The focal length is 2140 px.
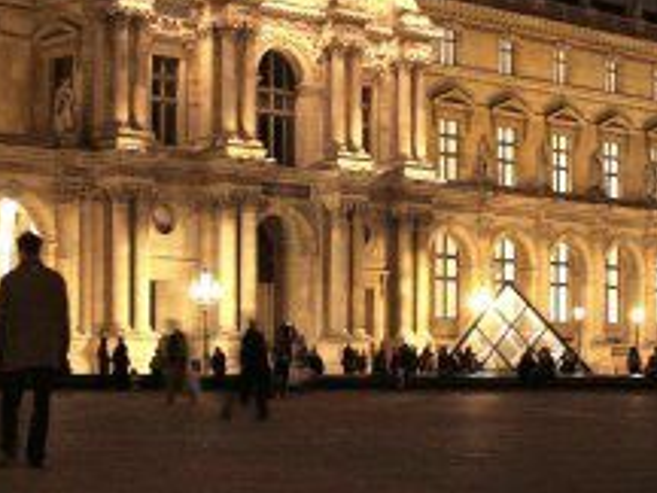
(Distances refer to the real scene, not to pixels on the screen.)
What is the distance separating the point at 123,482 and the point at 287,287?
44314 mm

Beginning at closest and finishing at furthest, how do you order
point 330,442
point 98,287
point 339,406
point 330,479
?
point 330,479 → point 330,442 → point 339,406 → point 98,287

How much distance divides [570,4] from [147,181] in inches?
1031

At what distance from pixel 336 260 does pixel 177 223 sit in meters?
5.10

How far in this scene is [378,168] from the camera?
59703 mm

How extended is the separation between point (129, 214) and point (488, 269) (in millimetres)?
17649

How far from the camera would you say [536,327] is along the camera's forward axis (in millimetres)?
56323

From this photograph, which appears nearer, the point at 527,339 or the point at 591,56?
the point at 527,339

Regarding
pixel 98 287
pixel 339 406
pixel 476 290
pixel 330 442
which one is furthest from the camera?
pixel 476 290

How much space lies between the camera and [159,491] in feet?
41.3

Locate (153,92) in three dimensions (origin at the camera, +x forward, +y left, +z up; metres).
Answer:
(54.98, 4.49, 3.94)

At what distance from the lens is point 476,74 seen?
6946cm

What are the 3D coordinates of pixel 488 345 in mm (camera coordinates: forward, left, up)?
(58294, -4340, -2686)

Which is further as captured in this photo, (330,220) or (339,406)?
(330,220)

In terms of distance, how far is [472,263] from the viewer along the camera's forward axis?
67.4m

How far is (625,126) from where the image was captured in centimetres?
7561

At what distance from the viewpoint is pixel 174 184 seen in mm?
54632

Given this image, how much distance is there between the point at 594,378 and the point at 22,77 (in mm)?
16665

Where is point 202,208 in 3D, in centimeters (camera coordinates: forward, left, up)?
(5486, 323, 97)

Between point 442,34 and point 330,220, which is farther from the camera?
point 442,34

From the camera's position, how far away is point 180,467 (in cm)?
1512

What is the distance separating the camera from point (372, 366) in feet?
183

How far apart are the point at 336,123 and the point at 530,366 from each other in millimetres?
11386
